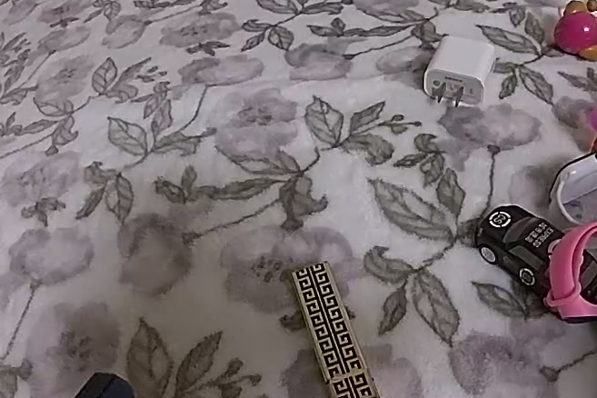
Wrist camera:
(1) Does the pink watch @ <564, 298> sit sideways between the white plug @ <459, 72> and the image's right edge?
Solution: Yes.
(2) Once the picture is rotated 180 degrees, which would have the smaller top-origin y pixel value, the pink watch @ <564, 298> or the white plug @ <459, 72>?
Solution: The pink watch.
(3) If we want the pink watch @ <564, 298> and the white plug @ <459, 72> less likely to touch, which way should the white plug @ <459, 72> be nudged sideways in the picture, right or left?
Solution: Left.
